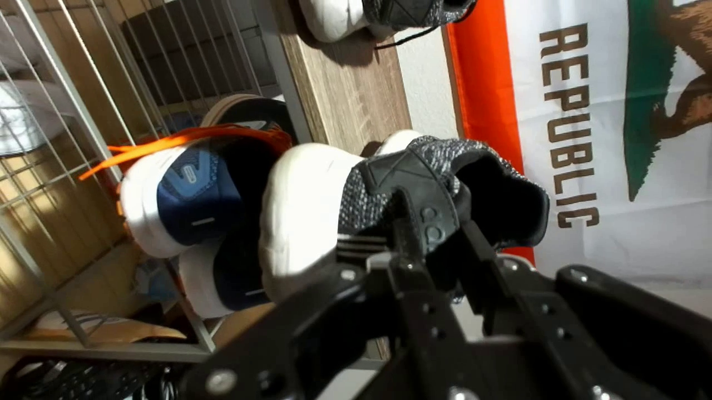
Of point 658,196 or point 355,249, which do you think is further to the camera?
point 658,196

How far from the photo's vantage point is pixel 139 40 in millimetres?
904

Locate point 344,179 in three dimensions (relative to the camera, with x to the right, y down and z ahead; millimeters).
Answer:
(-7, -9, 180)

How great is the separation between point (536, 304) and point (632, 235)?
3.048ft

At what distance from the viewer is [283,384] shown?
0.084 meters

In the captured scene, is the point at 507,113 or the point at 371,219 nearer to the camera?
the point at 371,219

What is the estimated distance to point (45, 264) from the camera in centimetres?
70.4

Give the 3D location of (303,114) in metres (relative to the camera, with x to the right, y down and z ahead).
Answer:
(-0.039, -0.060, 0.285)

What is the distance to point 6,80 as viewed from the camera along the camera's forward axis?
0.619 meters

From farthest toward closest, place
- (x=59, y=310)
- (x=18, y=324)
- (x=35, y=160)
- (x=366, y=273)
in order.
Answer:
(x=35, y=160) → (x=18, y=324) → (x=59, y=310) → (x=366, y=273)

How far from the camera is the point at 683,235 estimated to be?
2.726 ft

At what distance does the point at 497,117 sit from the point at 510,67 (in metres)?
0.102

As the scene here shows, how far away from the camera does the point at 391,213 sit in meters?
0.166

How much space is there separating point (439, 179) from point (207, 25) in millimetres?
800

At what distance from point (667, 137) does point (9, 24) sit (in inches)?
43.90

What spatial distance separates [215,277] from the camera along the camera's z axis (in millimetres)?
395

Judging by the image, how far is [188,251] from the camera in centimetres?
39.9

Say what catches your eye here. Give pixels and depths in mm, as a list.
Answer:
- wood-grain top board [359,91]: 361 mm
